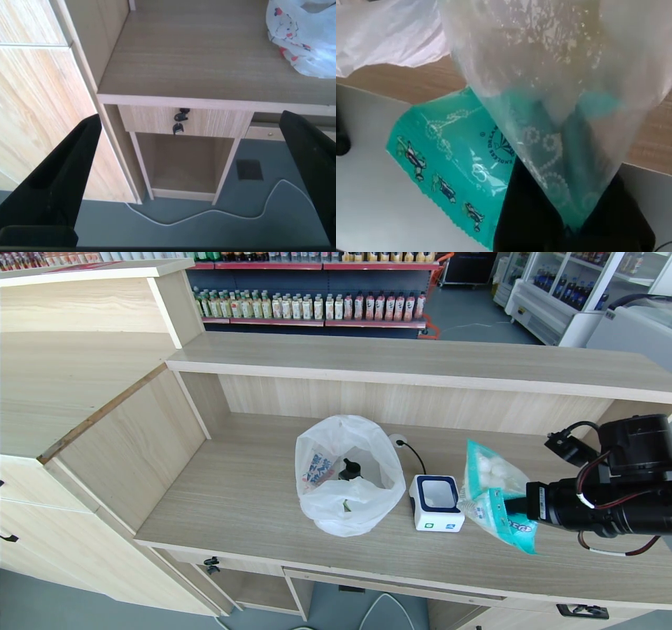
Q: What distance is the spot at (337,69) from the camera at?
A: 27.6 centimeters
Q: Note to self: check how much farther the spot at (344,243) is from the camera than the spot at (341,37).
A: 167.9 centimeters
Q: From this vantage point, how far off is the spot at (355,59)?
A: 26.9 centimeters
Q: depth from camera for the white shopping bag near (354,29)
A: 24.1 centimeters
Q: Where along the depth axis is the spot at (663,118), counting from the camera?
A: 25.4 centimeters
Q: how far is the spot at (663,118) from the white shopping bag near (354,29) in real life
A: 29.4 centimeters
